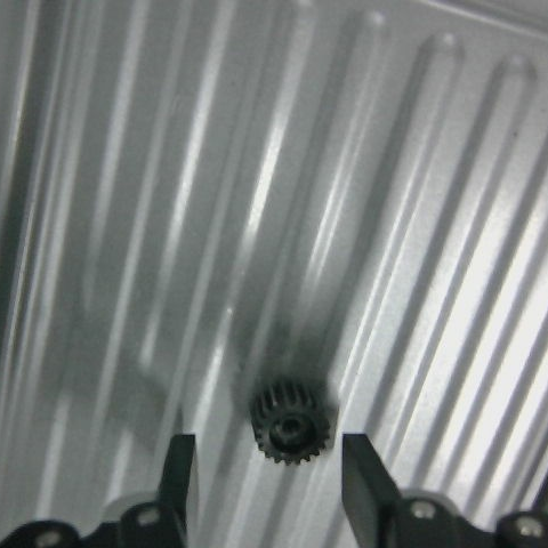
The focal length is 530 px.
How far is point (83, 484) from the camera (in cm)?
16.0
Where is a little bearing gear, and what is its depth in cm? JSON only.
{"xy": [287, 411], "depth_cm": 14.4}
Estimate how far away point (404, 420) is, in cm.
15.9
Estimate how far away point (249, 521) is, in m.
0.165
